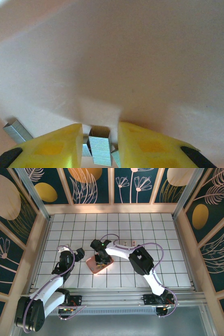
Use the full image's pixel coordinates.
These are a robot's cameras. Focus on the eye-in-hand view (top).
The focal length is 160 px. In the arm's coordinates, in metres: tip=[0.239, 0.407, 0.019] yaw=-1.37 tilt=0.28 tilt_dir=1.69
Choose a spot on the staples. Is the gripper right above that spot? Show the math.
Staples: pixel (100, 150)
Where the gripper would land: (101, 127)
Error right in the picture ≈ 0.000 m
Error up in the picture ≈ -0.017 m
Picture right, in the arm's axes = (cos(yaw), sin(yaw)) = (cos(-1.37), sin(-1.37)) = (0.199, -0.980)
Picture up, in the arm's axes = (-sin(yaw), cos(yaw)) = (0.980, 0.199)
Move = error right · picture right + error up · picture up = 0.000 · (0.199, -0.980) + (-0.017) · (0.980, 0.199) = (-0.017, -0.003) m
Target = tip + move = (0.239, 0.407) + (-0.017, -0.003) = (0.222, 0.404) m
Length of the move = √((-0.017)² + (-0.003)²) = 0.017 m
Lined up (within 0.02 m)? 0.017 < 0.02, so yes
